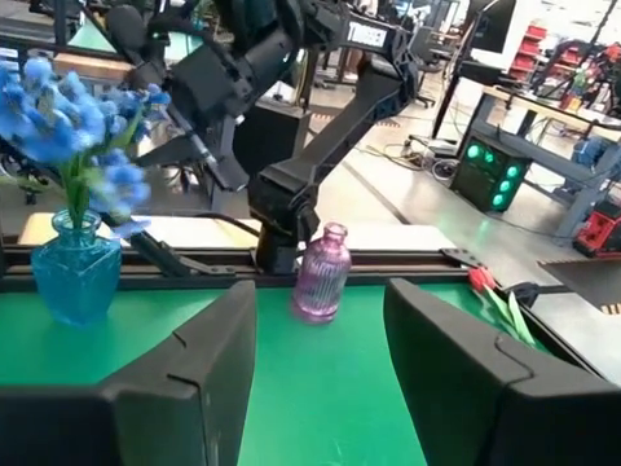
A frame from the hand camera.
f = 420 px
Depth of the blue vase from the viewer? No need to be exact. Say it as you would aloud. forty-two centimetres
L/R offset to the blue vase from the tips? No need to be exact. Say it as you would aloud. twenty-one centimetres left
